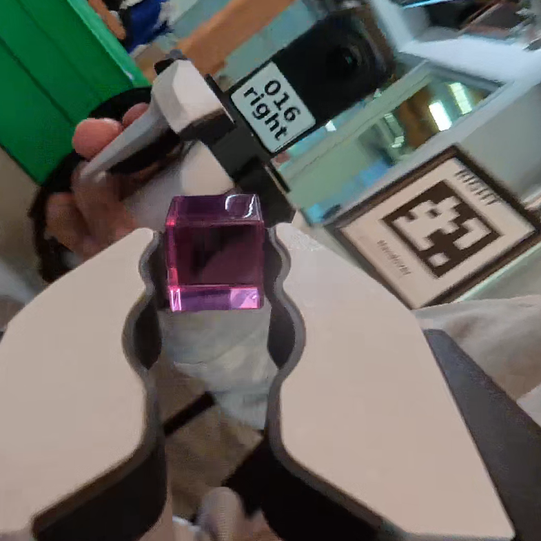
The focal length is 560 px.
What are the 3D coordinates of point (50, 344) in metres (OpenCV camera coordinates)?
(-0.036, 0.012, 0.087)

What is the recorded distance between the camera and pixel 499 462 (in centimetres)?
7.4

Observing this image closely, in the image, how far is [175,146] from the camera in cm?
22.7

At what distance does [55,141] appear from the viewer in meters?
0.378

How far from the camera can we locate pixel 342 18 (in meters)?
0.272

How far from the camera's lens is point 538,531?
66mm

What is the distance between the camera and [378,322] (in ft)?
0.317

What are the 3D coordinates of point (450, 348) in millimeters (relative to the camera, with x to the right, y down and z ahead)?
(28, 12, 92)

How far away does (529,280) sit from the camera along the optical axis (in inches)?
125.71

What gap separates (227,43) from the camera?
2871mm

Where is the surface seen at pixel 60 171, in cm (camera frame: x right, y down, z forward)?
(-10.6, -5.0, 26.9)

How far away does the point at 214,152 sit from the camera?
0.257m
